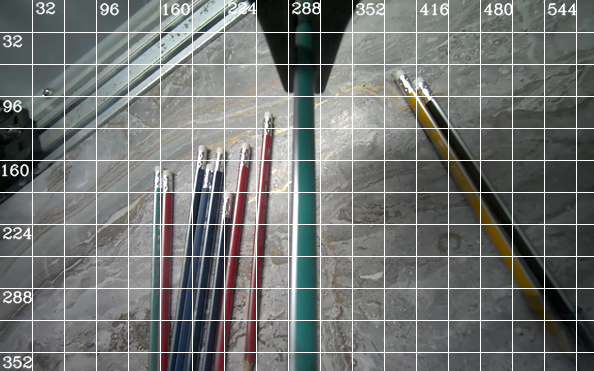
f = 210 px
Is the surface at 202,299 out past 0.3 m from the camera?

No.

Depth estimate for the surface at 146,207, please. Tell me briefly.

That's 0.182 m.

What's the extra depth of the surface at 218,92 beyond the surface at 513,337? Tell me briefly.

Around 0.073 m, I think.

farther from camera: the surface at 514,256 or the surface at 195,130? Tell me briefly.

Farther: the surface at 195,130

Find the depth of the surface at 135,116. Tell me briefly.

Looks like 0.204 m.

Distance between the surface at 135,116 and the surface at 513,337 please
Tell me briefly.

Approximately 0.331 m.

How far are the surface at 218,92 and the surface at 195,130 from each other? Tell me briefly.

Just about 0.039 m.

